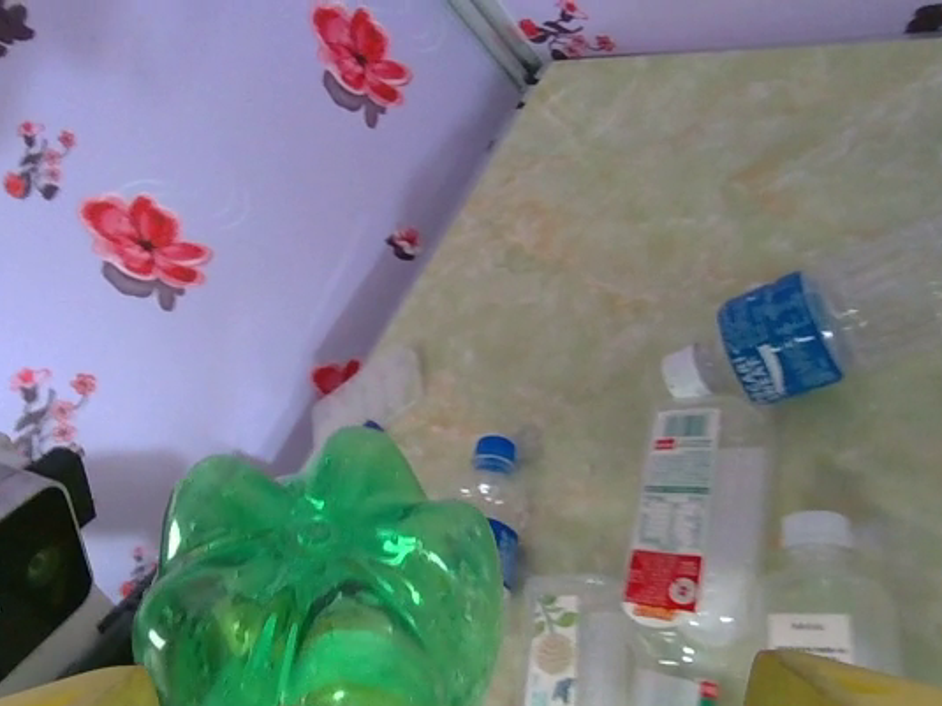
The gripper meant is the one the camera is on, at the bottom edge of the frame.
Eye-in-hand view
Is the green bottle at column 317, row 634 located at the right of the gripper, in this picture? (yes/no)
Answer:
no
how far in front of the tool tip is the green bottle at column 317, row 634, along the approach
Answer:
1.2 centimeters
